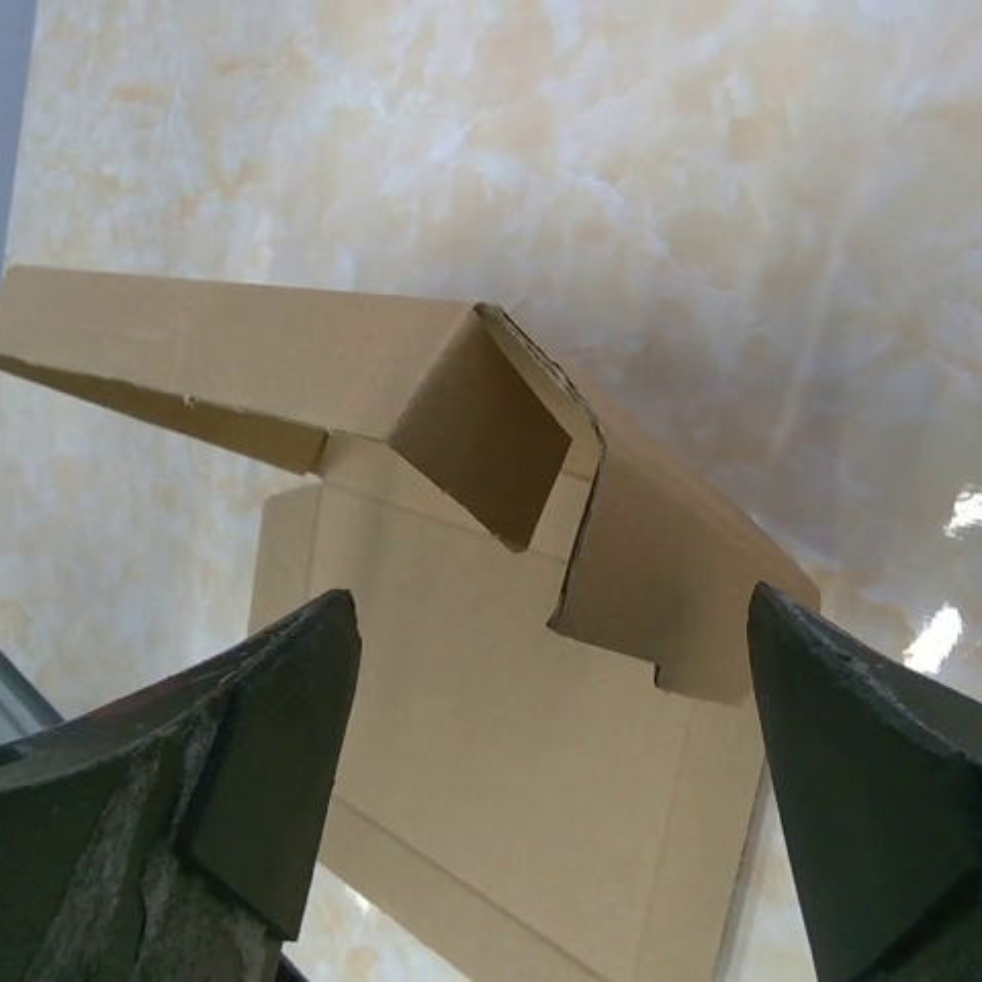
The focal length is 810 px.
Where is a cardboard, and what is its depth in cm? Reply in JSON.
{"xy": [549, 772], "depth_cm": 28.2}
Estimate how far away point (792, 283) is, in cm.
23.2
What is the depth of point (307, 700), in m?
0.116
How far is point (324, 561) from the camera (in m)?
0.352
